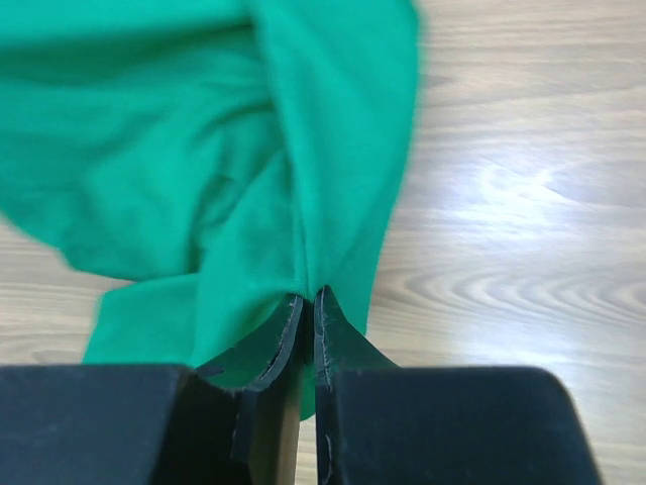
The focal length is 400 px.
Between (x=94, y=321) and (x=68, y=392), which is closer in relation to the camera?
(x=68, y=392)

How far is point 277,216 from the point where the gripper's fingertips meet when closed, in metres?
0.12

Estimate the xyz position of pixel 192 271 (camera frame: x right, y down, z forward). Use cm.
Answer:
(-9.7, 1.9, 29.2)

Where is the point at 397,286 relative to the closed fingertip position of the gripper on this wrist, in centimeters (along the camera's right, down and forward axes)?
(5.3, 0.8, 11.5)

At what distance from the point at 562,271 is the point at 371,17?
0.667 feet

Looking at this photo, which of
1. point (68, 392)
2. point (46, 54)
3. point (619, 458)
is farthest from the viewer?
point (46, 54)

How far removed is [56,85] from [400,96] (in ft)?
0.82

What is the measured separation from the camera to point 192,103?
0.29 meters

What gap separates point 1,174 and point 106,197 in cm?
7.8

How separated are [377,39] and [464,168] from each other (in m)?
0.10

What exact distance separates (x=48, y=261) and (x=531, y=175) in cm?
35.6

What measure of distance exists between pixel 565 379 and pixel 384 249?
0.457ft

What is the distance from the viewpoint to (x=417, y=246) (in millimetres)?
262

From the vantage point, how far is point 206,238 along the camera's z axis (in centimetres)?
28.9

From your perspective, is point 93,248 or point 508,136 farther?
point 93,248

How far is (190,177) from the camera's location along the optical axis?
285mm

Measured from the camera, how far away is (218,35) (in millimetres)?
270

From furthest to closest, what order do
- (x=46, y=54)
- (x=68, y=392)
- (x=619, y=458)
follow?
(x=46, y=54)
(x=619, y=458)
(x=68, y=392)

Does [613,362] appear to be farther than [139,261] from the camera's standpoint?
No

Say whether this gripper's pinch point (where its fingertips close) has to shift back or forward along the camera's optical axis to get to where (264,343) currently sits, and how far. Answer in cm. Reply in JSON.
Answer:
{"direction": "back", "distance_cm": 5.8}

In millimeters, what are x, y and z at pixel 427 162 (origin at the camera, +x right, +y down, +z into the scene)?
(67, -54, 261)

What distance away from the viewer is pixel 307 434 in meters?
0.05

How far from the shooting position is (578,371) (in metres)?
0.25

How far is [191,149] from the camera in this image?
0.29 meters

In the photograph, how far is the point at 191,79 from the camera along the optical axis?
0.931 ft

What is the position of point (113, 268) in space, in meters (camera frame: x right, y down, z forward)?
(-0.157, 0.017, 0.294)

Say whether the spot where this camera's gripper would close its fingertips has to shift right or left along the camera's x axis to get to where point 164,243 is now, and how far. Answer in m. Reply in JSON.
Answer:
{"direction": "left", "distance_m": 0.111}
